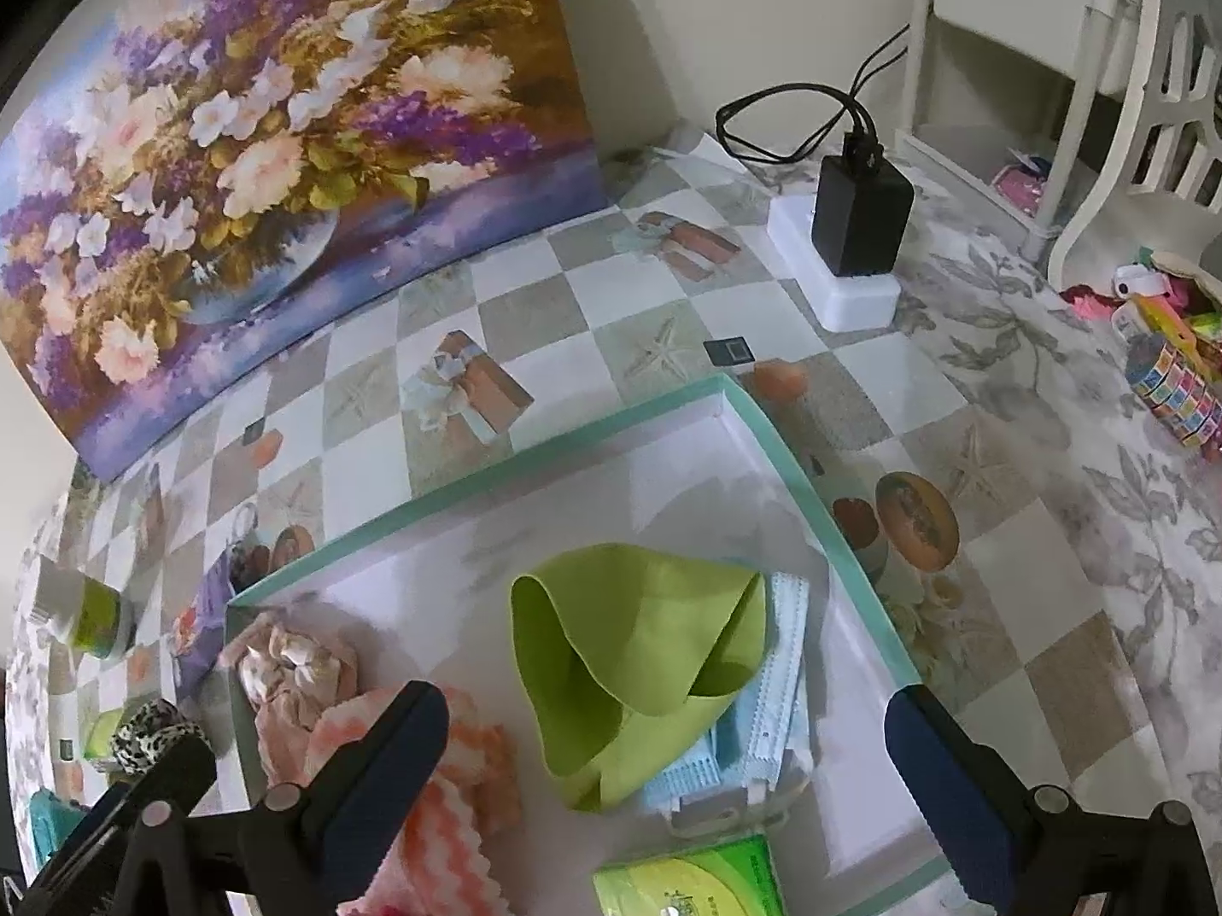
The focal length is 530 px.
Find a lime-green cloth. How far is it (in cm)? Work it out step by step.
Position in the image: (635, 644)
Opposite edges: (617, 544), (679, 756)
Size in the image = sqrt((679 - 617)^2 + (756 - 544)^2) = 221 px
Actual size ≈ 7.7 cm
Depth = focal length * actual size / size in the image = 530 * 7.7 / 221 = 18.5 cm
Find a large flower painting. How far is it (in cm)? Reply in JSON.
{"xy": [312, 174], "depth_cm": 24.8}
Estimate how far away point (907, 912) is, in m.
0.16
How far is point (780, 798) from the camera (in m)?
0.18
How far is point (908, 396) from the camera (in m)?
0.26
